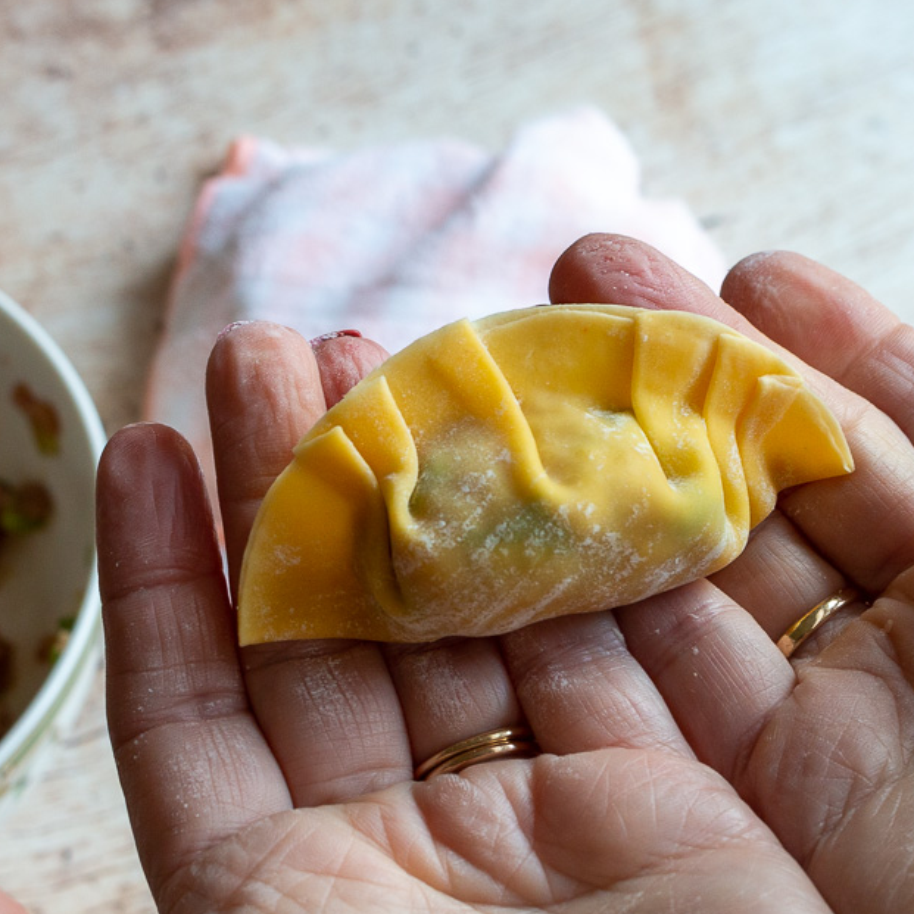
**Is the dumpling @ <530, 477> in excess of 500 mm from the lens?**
no

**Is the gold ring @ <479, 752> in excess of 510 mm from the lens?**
no

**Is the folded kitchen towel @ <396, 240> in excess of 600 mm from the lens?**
no

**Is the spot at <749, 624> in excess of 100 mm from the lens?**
yes

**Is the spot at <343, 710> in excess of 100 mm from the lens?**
yes

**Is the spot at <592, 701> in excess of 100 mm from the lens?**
yes

